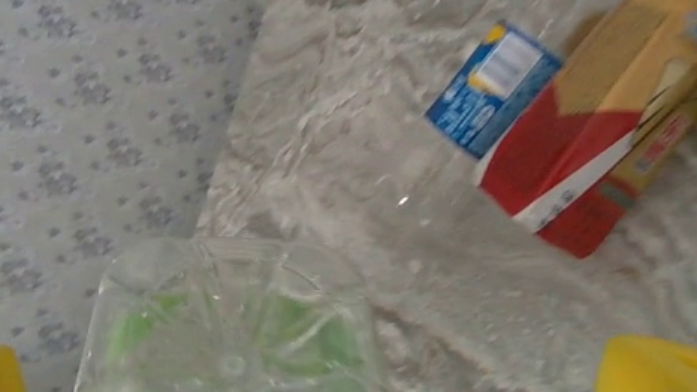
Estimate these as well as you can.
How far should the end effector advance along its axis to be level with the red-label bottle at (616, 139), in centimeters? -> Estimated 18.5 cm.
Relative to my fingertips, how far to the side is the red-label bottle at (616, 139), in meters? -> From here, 0.151 m to the right.
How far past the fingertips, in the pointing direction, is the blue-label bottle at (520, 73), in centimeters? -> That'd be 26.3 cm.
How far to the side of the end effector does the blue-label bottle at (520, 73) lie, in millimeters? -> It's 128 mm to the right.
